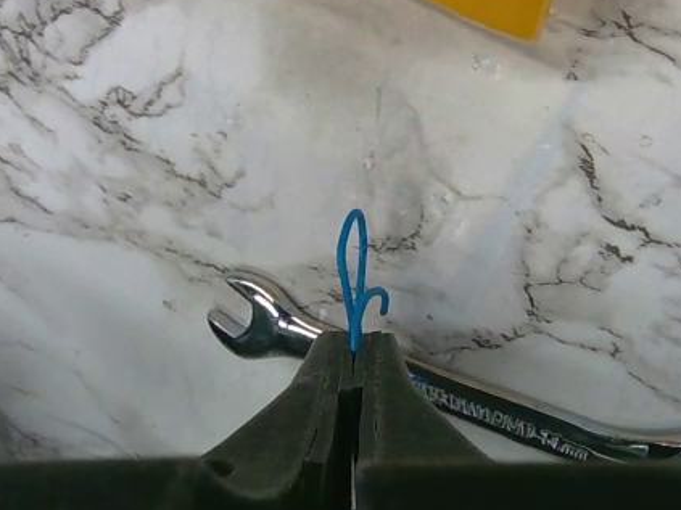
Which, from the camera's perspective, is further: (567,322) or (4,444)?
(4,444)

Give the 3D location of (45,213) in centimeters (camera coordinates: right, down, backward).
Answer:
(-9.4, -1.3, -20.9)

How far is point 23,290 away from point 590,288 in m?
0.184

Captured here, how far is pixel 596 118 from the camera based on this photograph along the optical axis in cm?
13.5

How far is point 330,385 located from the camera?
0.106 meters

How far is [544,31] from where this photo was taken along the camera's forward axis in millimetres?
135

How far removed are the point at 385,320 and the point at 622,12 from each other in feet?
0.304

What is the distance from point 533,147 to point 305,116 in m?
0.058

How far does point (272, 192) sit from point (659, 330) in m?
0.103

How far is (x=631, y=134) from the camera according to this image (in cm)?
13.3

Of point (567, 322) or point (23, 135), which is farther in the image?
point (23, 135)

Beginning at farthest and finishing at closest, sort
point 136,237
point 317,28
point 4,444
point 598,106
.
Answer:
point 4,444 → point 136,237 → point 317,28 → point 598,106

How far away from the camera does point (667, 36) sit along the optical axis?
12.6 centimetres

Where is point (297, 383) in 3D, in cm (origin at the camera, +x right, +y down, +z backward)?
(-0.7, 2.2, -10.8)

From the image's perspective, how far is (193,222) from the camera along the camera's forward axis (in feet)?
0.612

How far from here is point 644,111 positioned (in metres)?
0.131

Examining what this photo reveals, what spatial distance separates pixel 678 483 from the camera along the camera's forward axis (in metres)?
0.032

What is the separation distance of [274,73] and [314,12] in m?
0.019

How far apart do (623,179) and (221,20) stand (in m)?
0.108

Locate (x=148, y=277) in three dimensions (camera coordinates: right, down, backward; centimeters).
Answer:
(-5.9, 0.7, -19.9)

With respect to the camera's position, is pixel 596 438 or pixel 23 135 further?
pixel 23 135

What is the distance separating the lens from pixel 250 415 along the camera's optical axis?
19.7cm

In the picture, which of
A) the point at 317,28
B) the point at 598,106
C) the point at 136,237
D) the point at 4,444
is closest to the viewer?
the point at 598,106
